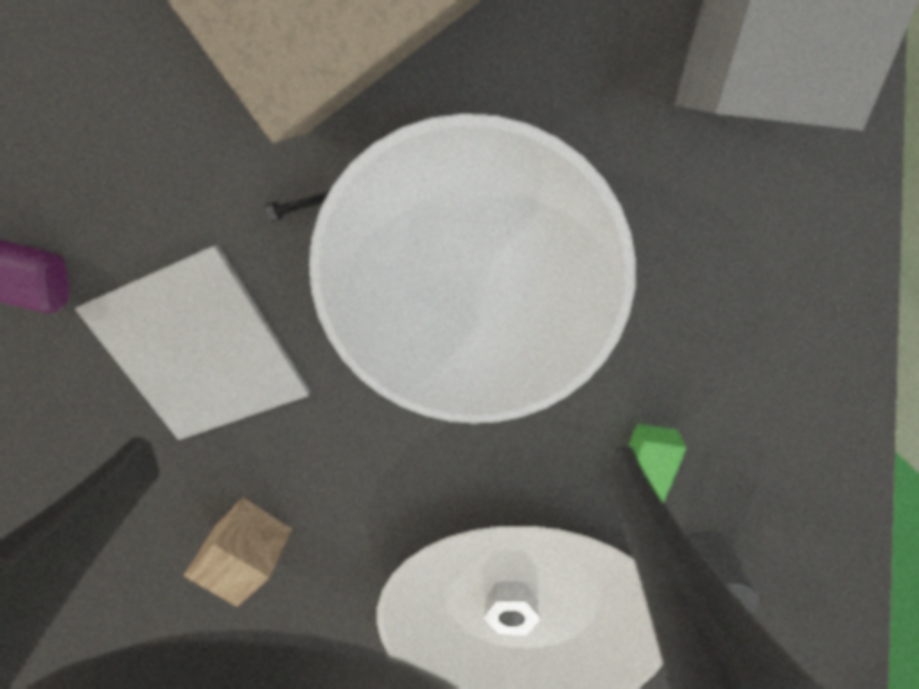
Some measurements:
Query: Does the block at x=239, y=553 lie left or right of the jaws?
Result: left
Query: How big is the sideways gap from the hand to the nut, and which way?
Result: right by 4.3 centimeters
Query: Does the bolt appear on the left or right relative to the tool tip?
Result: left
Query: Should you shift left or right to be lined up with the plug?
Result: left
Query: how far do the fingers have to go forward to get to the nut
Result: 9.9 centimeters
